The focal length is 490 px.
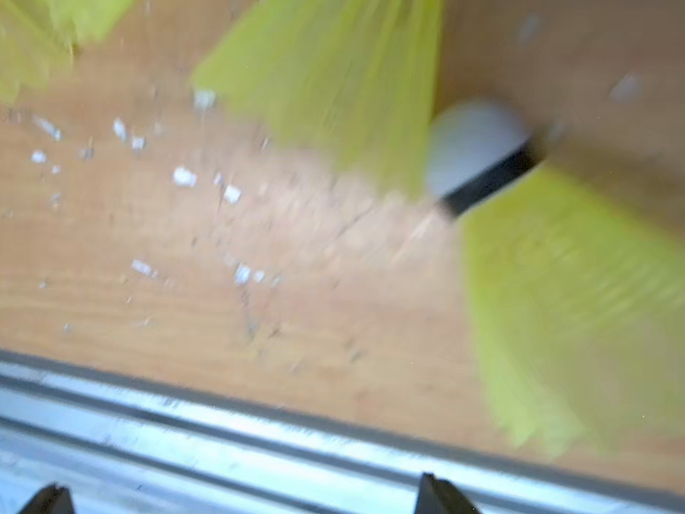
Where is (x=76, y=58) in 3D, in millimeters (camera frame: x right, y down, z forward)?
(-94, -66, 154)

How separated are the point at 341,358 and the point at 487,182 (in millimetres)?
84

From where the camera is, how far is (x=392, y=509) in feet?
0.70

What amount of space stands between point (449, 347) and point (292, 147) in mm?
83

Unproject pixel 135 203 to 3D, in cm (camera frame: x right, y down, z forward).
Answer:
(-8.0, -1.9, 17.5)

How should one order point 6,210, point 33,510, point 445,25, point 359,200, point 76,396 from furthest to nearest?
point 76,396 → point 6,210 → point 359,200 → point 445,25 → point 33,510

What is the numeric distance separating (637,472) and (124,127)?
0.20 metres

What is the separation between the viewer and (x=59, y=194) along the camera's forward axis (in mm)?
179

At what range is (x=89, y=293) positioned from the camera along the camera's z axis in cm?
19.8

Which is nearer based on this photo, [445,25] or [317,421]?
[445,25]

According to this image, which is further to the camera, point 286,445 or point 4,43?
point 286,445

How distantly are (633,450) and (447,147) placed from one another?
0.12 meters

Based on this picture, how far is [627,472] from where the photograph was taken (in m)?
0.19

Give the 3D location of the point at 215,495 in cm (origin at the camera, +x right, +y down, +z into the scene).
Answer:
(-6.3, 10.7, 23.3)

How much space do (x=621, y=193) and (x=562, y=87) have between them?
32 millimetres

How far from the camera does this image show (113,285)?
194 mm

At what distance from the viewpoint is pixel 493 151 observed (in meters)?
0.14

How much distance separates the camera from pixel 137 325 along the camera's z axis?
201 mm

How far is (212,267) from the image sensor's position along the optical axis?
0.599ft

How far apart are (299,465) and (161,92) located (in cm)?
15.4

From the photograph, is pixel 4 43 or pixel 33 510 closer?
pixel 33 510

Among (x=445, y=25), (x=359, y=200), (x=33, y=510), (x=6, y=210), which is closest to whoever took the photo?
(x=33, y=510)

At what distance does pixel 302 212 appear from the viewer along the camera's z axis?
0.550 feet
